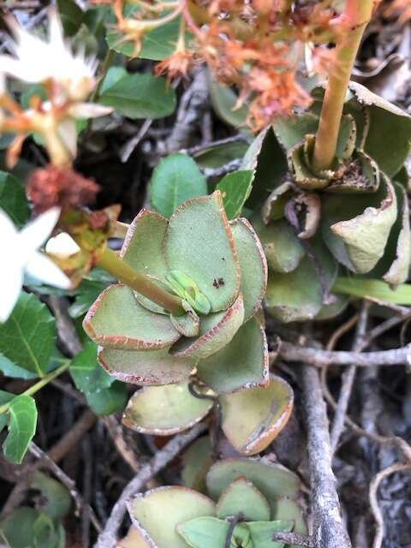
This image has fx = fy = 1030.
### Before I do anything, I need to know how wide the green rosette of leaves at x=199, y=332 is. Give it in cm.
I'd say 5.5 cm.

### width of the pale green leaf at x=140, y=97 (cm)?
Around 1.9 cm across.

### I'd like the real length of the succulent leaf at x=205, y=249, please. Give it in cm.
Around 3.9 cm, longest side.

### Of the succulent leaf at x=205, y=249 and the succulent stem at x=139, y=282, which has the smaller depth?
Pretty sure it's the succulent stem.

